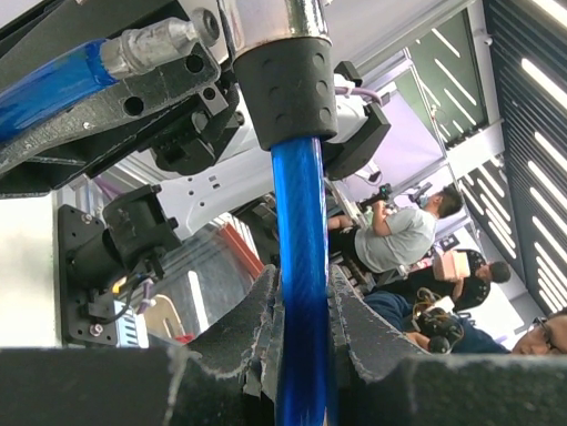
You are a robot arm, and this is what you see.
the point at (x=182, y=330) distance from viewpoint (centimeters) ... 67.4
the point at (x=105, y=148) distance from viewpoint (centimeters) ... 20.2
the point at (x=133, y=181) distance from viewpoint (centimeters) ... 80.6
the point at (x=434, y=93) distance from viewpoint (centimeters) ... 405.3
